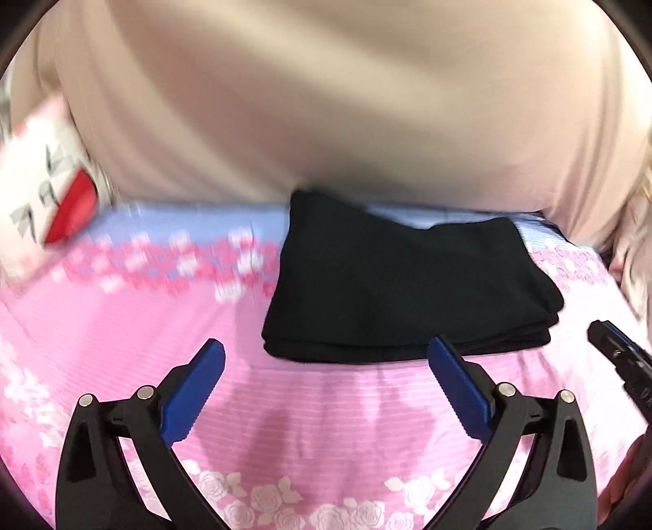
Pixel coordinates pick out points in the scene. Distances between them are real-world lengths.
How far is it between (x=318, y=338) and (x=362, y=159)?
221 mm

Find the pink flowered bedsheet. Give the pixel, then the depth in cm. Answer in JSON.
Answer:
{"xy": [122, 326], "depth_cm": 21.0}

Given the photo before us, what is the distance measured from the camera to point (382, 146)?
273 mm

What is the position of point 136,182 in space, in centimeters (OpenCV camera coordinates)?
(-36.1, -16.0, 36.2)

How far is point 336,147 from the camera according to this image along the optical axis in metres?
0.28

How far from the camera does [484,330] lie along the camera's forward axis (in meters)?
0.20

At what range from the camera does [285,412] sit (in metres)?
0.17

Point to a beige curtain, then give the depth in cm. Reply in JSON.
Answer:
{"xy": [326, 102], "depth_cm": 22.9}

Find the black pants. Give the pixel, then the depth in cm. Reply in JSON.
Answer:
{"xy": [408, 285], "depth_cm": 22.6}

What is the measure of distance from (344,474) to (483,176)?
1.262 feet

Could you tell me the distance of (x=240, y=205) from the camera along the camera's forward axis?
40.4 centimetres

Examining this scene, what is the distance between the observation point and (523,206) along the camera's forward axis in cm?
34.8

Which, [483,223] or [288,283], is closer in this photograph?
[288,283]

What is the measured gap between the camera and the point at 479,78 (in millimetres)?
177

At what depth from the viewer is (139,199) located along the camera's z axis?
404 mm

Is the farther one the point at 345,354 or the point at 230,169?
the point at 230,169

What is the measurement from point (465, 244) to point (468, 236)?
0.062ft

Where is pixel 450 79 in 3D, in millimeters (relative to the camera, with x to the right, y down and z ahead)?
(136, -201, 189)

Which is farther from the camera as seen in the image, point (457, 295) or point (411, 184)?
point (411, 184)

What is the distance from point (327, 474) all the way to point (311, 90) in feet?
1.12
